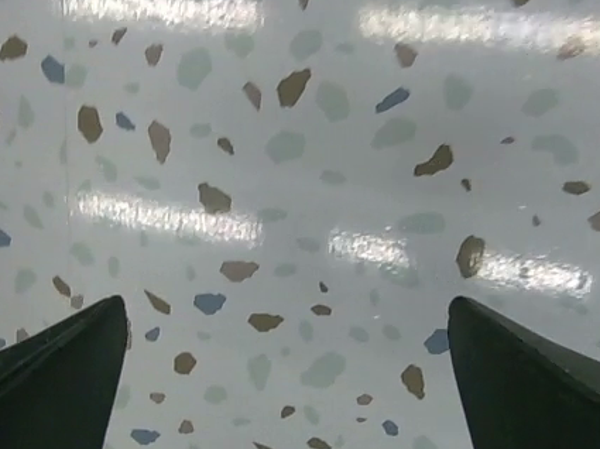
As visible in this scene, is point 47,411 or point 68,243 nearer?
point 47,411

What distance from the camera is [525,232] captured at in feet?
0.825

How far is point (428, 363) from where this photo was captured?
0.277 m

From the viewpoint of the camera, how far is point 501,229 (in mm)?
254

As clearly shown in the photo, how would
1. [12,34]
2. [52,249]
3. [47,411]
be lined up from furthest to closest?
[52,249] → [12,34] → [47,411]

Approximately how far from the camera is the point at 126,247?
0.302 meters

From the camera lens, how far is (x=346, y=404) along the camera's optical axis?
29.3 centimetres

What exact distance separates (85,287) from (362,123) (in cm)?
18.2

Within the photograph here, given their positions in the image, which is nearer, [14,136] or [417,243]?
[417,243]

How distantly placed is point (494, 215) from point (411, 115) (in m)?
0.059

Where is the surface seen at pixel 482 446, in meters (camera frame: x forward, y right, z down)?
(0.124, 0.041, 0.050)

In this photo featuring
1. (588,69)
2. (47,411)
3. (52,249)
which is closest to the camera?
(47,411)

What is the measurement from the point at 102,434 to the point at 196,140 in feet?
0.577

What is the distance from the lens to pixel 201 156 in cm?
28.0

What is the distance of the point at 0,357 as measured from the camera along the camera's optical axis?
0.098m

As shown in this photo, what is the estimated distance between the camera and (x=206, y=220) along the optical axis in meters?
0.287

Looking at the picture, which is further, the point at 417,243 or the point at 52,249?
the point at 52,249

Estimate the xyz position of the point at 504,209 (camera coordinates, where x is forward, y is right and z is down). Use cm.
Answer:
(25.1, 9.2, -0.7)

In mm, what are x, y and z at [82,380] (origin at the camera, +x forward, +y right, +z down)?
(116, -46, 33)

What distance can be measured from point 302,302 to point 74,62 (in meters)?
0.170

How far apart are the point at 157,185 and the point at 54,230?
0.237 feet

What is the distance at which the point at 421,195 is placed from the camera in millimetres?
259

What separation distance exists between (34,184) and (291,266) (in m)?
0.152
